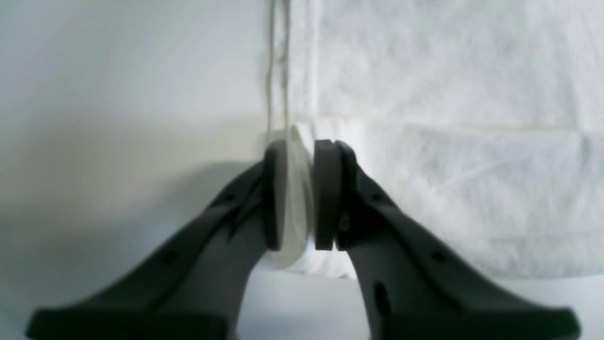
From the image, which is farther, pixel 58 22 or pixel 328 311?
pixel 58 22

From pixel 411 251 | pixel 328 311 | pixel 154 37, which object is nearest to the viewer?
pixel 411 251

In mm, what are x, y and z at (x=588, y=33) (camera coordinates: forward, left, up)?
(168, -190, 94)

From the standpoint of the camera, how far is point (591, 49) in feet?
0.545

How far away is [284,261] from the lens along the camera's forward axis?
0.143 meters

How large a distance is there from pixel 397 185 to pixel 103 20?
0.228 metres

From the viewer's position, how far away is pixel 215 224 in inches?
2.80

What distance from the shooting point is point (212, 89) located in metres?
0.167

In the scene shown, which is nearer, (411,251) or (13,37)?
(411,251)

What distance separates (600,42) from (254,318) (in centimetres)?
28.4

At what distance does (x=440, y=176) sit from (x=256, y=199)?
118 mm

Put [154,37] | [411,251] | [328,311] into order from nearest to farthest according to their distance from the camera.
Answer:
[411,251]
[328,311]
[154,37]

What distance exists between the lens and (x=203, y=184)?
6.15 inches

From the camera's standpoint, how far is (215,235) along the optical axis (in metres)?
0.068

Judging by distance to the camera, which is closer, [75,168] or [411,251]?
[411,251]

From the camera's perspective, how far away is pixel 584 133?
157mm

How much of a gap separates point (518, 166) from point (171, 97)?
0.727 ft

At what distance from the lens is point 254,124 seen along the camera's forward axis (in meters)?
0.162

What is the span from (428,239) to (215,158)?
13.0 centimetres

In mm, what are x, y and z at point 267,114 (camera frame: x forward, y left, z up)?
(163, 25, 37)

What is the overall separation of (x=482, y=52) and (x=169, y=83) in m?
0.207

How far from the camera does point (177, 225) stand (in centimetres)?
15.2

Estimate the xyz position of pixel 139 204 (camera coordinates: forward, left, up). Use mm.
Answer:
(155, 101, -19)
